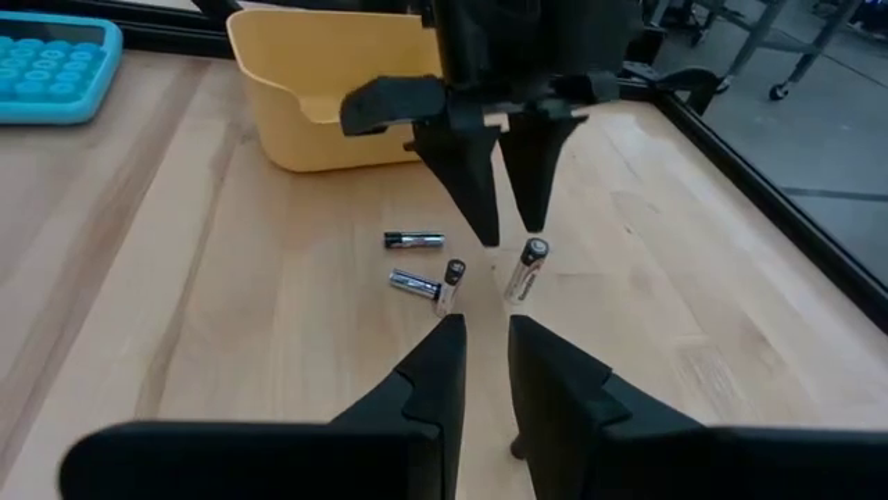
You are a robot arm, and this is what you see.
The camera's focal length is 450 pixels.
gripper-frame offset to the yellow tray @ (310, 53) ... left: 13.2cm, up: 8.3cm, forward: 33.2cm
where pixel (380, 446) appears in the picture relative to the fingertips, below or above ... below
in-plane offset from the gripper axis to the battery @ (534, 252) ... right: 4.0cm, down: 3.5cm
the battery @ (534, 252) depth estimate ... 25.8cm
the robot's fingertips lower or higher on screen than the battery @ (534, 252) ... lower
